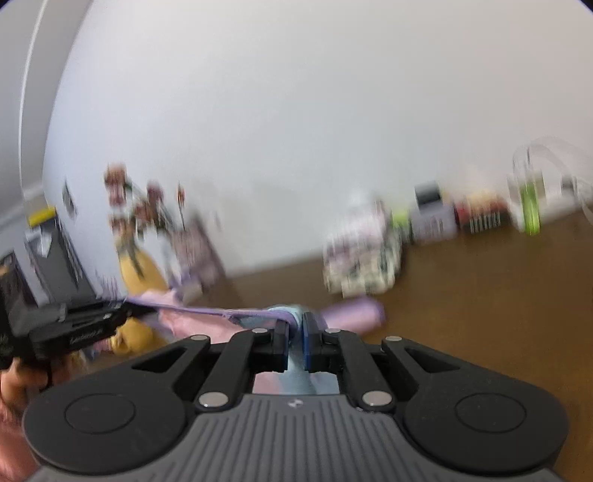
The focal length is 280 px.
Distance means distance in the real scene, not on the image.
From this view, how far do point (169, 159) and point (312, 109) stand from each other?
654 millimetres

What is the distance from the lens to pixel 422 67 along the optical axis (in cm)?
48.2

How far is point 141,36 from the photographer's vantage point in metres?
0.82

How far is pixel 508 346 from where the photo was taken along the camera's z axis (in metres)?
0.22

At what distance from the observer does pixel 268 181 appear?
81.7cm

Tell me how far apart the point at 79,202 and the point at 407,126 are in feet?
8.11

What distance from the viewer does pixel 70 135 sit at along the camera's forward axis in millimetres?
1535

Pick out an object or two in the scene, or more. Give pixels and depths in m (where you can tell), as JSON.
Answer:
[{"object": "garment", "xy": [192, 323]}, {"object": "loose purple-trimmed sleeve", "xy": [353, 315], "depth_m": 0.410}, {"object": "green bottle", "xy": [529, 206], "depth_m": 0.371}, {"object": "yellow jug", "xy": [138, 274], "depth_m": 0.816}]

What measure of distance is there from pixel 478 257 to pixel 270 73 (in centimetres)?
66.9

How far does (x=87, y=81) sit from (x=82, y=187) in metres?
0.87

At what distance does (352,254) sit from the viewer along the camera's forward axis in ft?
1.63

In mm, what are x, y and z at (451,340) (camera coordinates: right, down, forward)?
(187, 118, 286)

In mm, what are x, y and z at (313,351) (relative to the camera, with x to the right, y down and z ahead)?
(6, 42, 101)

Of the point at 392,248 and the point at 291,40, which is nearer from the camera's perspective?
the point at 392,248

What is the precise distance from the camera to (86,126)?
1.33 m

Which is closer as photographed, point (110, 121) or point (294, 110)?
point (294, 110)

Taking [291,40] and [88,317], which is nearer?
[88,317]

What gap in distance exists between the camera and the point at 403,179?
620mm
